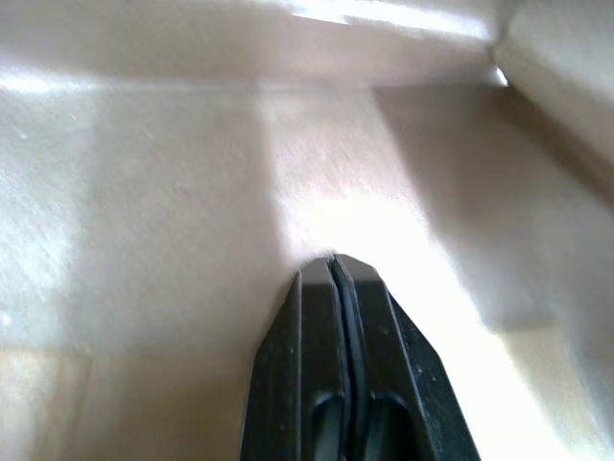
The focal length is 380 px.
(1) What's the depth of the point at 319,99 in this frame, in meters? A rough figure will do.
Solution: Around 0.13 metres.
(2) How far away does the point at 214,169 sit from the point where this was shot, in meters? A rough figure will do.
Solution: That's 0.11 metres.
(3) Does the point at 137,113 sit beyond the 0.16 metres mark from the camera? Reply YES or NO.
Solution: NO
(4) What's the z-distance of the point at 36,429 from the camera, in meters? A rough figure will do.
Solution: Depth: 0.07 metres.
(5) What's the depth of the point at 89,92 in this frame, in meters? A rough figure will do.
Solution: The point at 89,92 sits about 0.11 metres away.
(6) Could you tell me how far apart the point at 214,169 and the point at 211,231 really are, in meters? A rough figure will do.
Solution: Around 0.02 metres, point to point.
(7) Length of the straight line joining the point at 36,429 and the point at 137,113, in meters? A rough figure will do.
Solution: Straight line: 0.08 metres.
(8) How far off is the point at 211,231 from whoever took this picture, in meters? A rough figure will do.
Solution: Roughly 0.10 metres.
